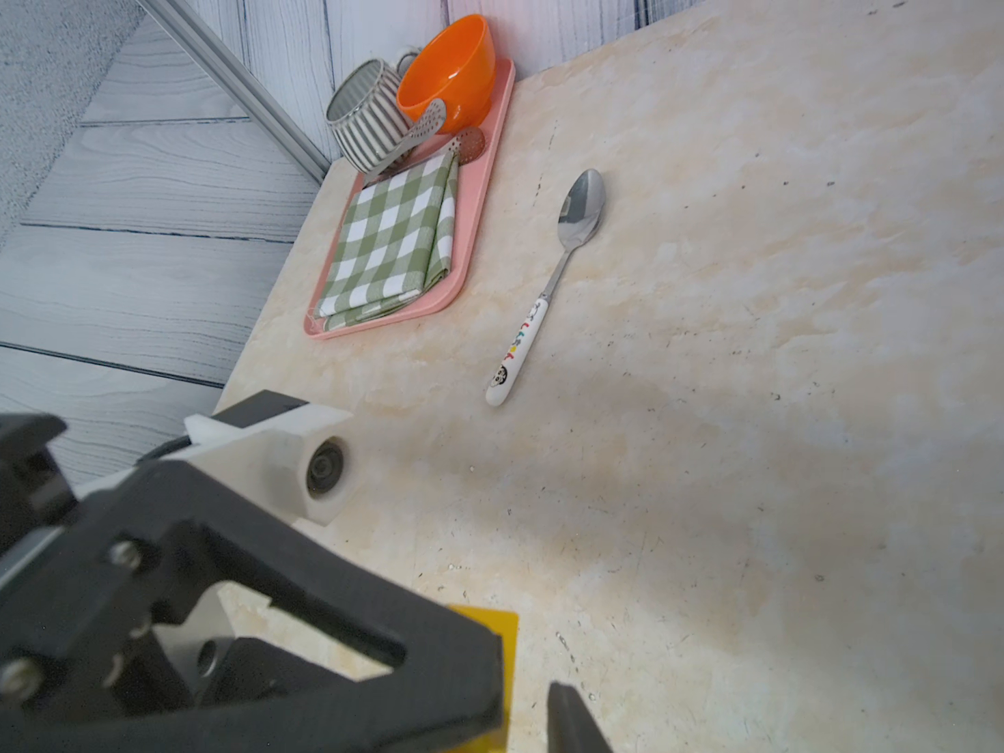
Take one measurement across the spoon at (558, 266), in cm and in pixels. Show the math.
Physical size: about 17.1 cm
Endpoints: (506, 398), (597, 171)
Apparent size = sqrt((597 - 506)^2 + (398 - 171)^2) = 245 px
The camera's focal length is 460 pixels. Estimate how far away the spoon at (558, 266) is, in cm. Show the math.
Distance from the camera = focal length * physical size / apparent size = 460 * 17.1 / 245 = 32.1 cm
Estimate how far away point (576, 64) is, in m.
0.434
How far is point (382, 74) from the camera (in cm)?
47.1
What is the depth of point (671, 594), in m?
0.226
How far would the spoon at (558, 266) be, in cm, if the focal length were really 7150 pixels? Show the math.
Distance from the camera = focal length * physical size / apparent size = 7150 * 17.1 / 245 = 499.0 cm
